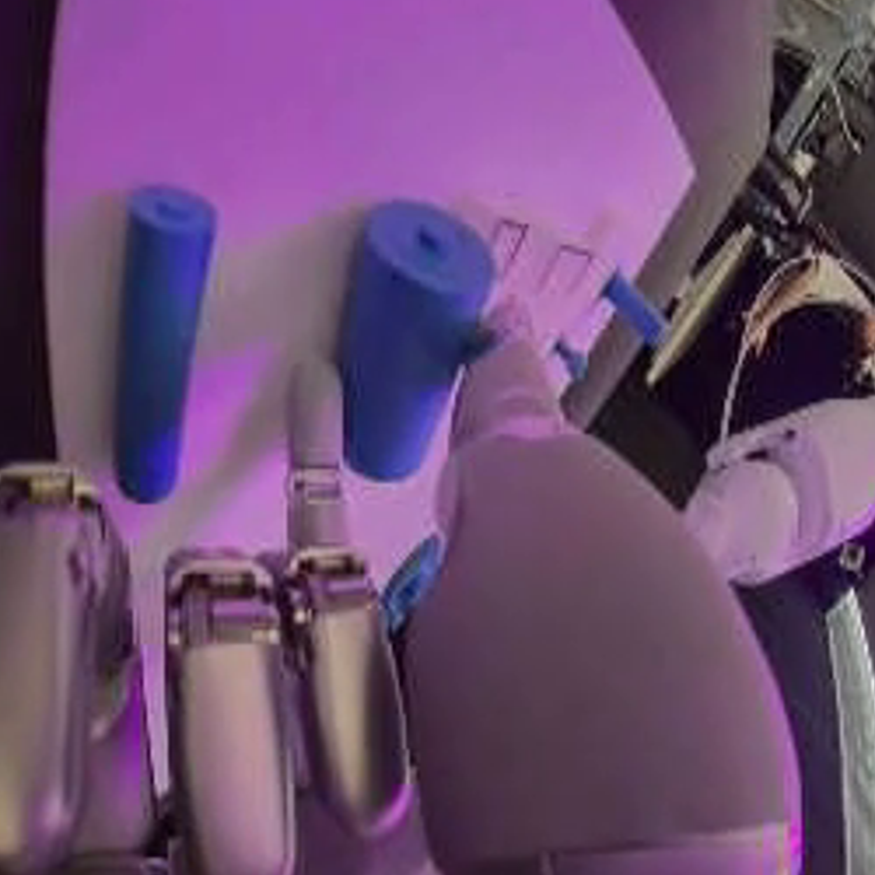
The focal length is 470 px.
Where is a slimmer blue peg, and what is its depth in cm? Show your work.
Position in the image: (159, 341)
Opposite edges: (142, 503), (175, 189)
Apparent span = √((175 − 142)² + (503 − 189)²) = 316 px
True span ≈ 4.9 cm
Distance from the camera = focal length × true span ÷ apparent span = 470 × 4.9 ÷ 316 = 7.3 cm
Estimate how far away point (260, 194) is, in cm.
8.1
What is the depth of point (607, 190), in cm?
18.4
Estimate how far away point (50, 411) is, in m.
0.075
